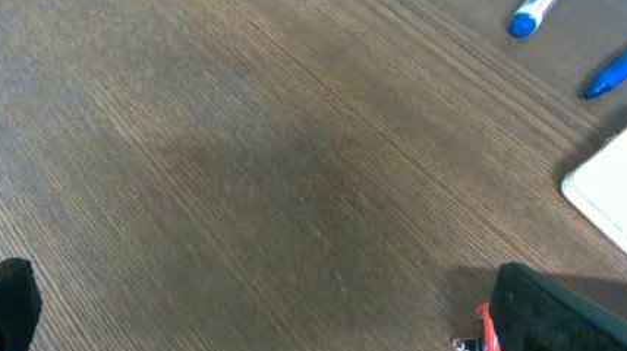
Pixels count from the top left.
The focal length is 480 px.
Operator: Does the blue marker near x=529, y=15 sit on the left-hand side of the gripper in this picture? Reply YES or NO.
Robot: NO
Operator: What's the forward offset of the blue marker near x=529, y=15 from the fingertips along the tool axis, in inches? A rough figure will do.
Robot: 9 in
